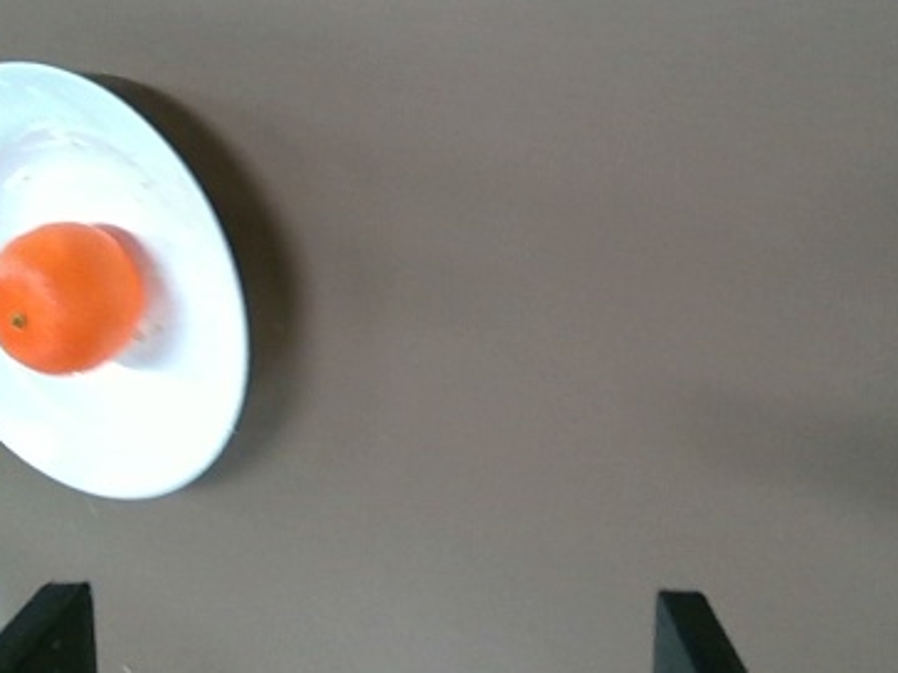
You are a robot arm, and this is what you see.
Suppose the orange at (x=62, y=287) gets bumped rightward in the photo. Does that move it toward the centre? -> yes
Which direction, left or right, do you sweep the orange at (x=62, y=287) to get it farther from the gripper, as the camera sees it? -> left
